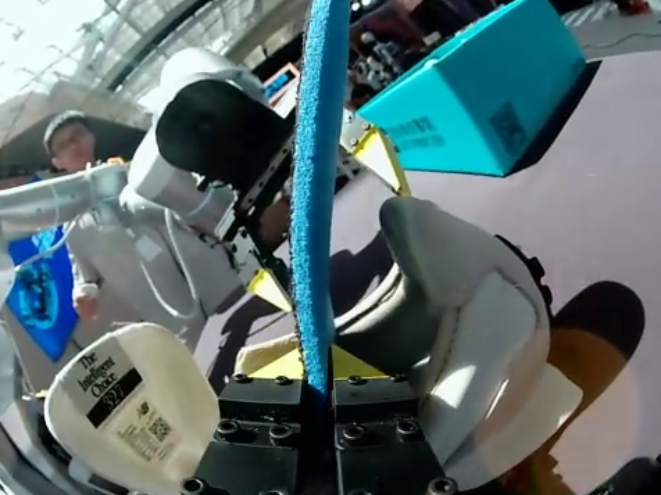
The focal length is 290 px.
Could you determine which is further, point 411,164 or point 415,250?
point 411,164

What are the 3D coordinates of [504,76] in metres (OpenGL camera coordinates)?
(0.191, 0.183, -0.236)

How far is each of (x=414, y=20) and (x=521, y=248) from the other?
597.2cm

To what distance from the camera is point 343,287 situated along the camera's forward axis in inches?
14.52

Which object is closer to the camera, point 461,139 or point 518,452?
point 518,452

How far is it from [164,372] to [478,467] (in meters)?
0.156

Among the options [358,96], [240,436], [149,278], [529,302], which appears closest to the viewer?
[240,436]

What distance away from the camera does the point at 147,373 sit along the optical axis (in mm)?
105

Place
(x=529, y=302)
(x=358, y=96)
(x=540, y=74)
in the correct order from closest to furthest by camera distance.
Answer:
(x=529, y=302)
(x=540, y=74)
(x=358, y=96)

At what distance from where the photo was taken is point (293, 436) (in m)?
0.066

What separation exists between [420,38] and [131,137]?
6190 mm

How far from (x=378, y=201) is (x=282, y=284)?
0.376 m

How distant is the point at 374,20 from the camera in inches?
178.26

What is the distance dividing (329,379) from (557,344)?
0.130 m

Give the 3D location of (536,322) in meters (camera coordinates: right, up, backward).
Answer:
(0.077, -0.028, -0.087)

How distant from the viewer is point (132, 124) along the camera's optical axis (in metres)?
4.764

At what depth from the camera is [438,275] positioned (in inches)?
3.86

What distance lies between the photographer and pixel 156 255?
2.632 ft

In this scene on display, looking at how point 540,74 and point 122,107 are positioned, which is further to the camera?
point 122,107

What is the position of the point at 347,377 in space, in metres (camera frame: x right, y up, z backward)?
(0.006, -0.041, -0.085)

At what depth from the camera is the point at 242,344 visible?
0.467 m

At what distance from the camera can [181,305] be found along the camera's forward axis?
2.715ft

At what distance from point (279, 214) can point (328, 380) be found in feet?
0.497
